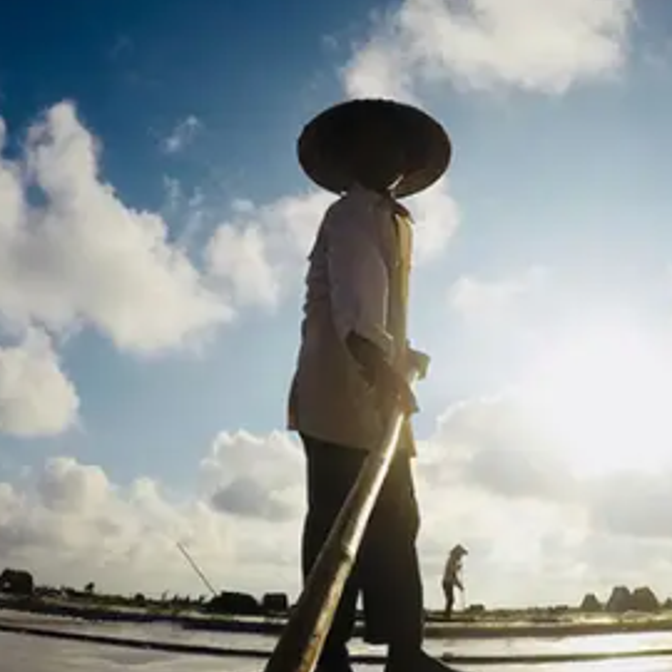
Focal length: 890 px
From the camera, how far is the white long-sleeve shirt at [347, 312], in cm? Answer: 233.5 centimeters
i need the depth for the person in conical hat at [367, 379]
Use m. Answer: 2.360 meters
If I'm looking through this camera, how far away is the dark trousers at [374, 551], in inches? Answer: 98.5 inches
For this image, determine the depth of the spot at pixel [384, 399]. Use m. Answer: 2.372 meters
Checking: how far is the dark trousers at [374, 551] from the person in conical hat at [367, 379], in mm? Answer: 495 millimeters
